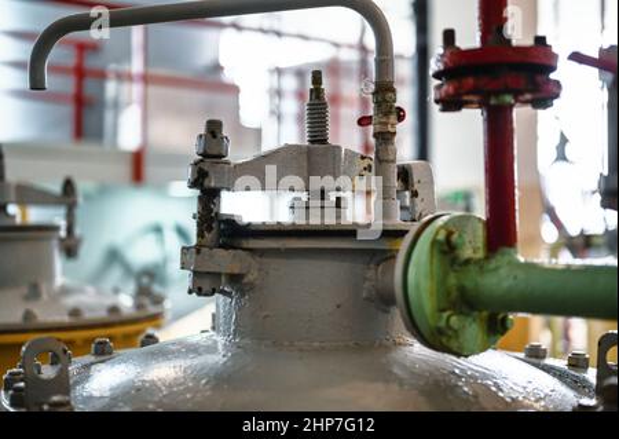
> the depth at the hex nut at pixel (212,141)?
Approximately 2.03 m.
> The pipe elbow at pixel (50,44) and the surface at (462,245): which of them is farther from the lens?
The pipe elbow at pixel (50,44).
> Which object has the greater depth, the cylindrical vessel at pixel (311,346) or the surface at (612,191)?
The cylindrical vessel at pixel (311,346).
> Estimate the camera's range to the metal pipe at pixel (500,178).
Approximately 1.86 m.
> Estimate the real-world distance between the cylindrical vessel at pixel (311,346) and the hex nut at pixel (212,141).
Approximately 0.37 m.
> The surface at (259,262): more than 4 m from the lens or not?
No.
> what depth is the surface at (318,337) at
Approximately 2.06 m.
